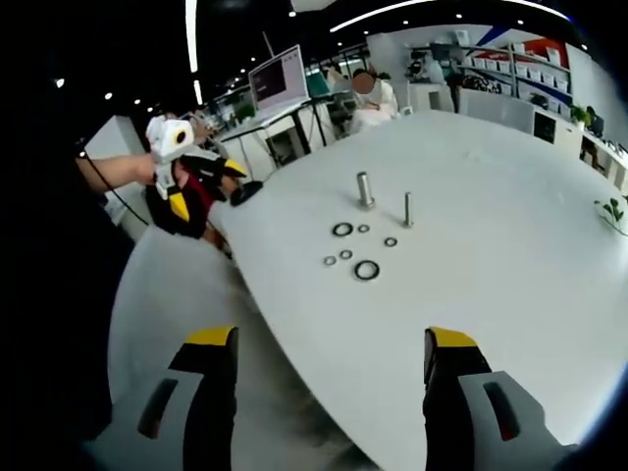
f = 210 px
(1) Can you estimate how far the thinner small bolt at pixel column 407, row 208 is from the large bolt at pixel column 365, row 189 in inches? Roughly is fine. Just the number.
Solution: 3
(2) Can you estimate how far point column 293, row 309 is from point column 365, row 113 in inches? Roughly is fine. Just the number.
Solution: 81
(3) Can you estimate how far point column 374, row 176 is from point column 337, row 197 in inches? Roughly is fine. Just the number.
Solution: 4
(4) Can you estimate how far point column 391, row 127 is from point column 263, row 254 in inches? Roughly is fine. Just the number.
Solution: 28
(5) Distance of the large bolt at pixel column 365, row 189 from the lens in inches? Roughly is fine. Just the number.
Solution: 13
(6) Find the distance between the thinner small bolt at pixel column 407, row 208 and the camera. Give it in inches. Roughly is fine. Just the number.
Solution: 11
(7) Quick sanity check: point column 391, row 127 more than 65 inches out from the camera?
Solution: No.
